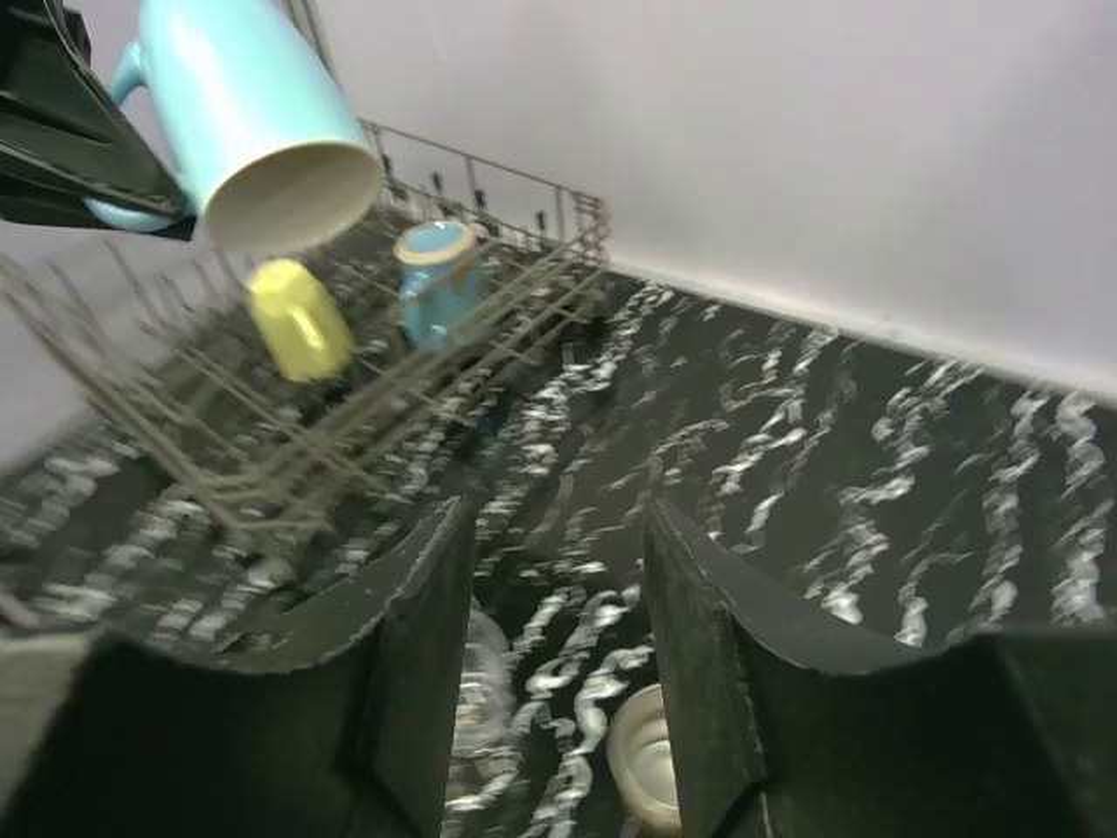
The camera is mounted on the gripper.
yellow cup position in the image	(301,318)
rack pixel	(524,288)
